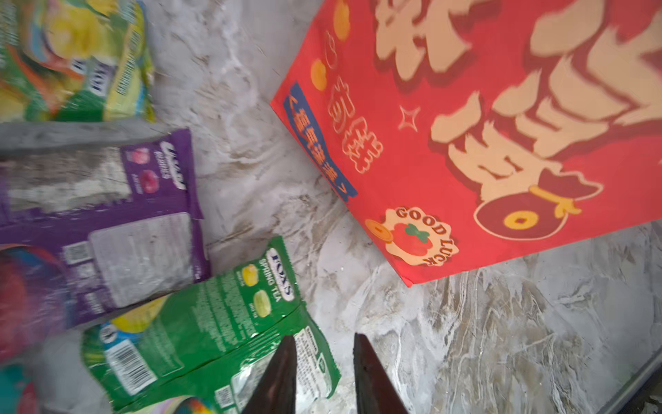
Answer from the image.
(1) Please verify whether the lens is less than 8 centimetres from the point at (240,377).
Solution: No.
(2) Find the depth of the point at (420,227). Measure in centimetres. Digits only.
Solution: 17.0
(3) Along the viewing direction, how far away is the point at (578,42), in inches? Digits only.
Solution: 3.4
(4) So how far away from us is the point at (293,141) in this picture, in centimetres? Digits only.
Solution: 26.0
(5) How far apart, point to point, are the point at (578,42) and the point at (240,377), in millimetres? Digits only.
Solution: 240
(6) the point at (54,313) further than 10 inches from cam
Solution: No.
